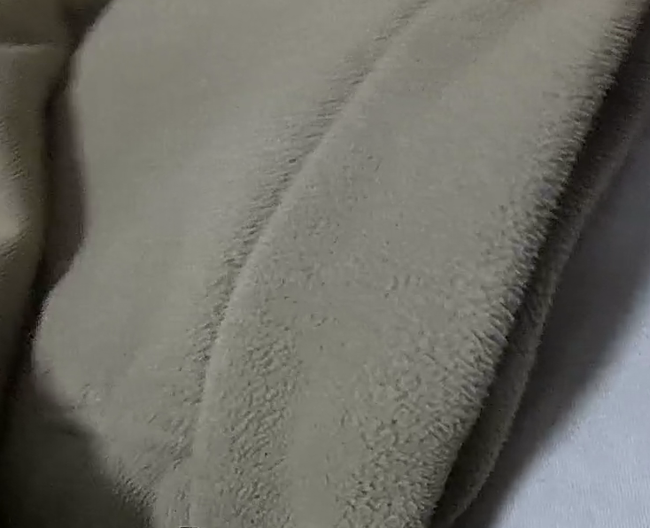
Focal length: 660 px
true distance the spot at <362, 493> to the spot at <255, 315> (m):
0.040
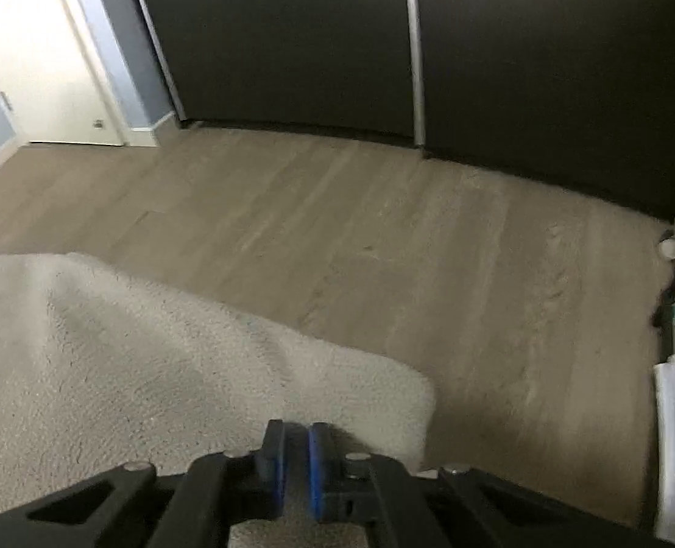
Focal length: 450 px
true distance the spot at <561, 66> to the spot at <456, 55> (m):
0.219
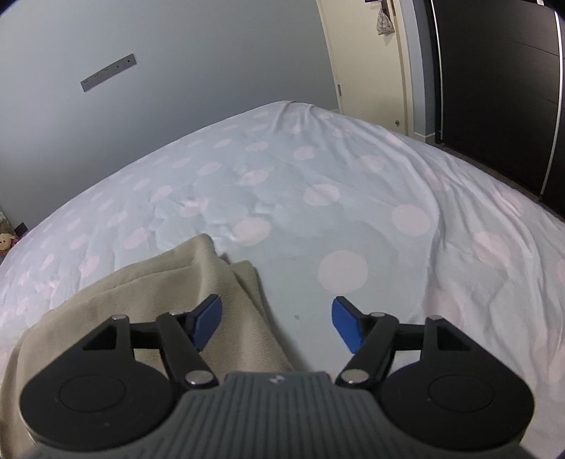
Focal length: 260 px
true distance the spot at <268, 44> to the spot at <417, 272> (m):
1.908
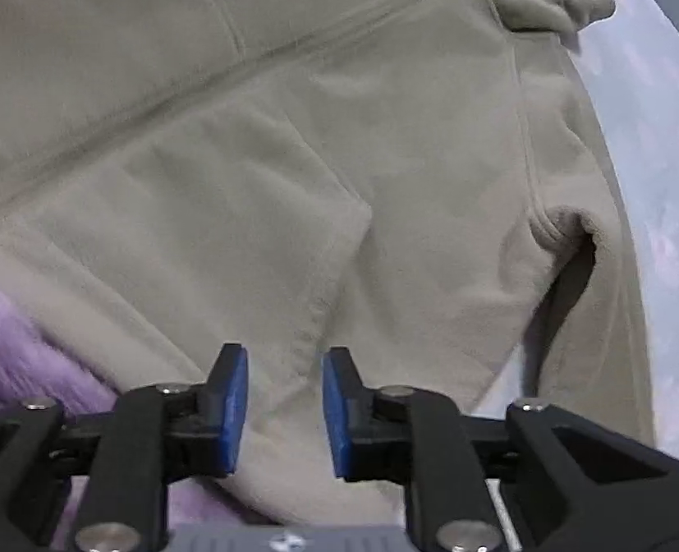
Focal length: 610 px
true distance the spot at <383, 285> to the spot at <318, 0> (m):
0.219
